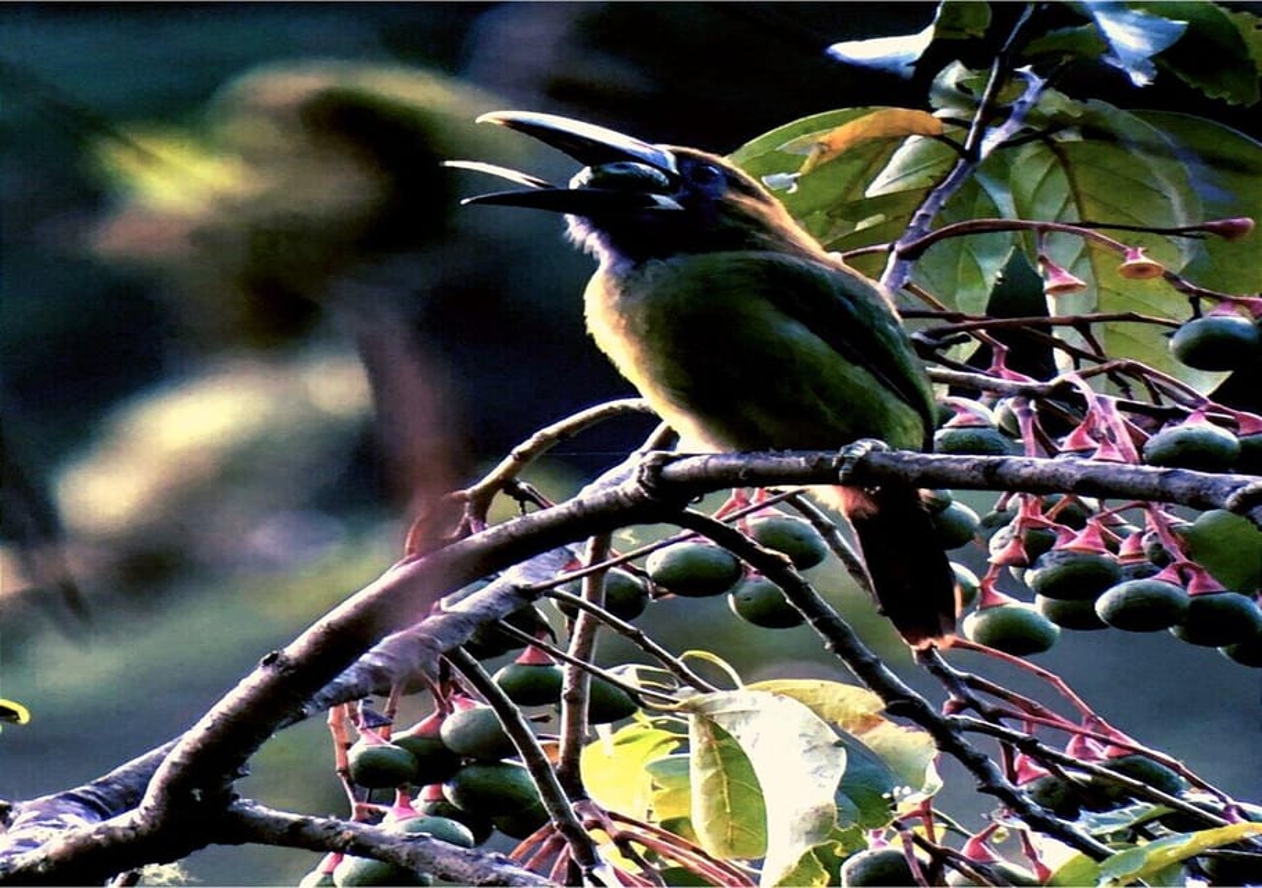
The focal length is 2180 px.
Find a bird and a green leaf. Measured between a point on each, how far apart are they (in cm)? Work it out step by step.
Bird: pixel (746, 332), depth ~ 83.0 cm
Green leaf: pixel (1125, 196), depth ~ 90.1 cm
Offset in the image plane ~ 17.1 cm
Depth offset = 90.1 - 83.0 = 7.1 cm
Total distance = sqrt(offset in the image plane**2 + depth offset**2) = sqrt(17.1**2 + 7.1**2) = 18.5 cm
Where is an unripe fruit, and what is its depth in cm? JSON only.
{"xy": [1143, 605], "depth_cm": 74.3}
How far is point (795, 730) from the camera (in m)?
0.704
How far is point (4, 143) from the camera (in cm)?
94.5
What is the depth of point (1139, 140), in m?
0.893
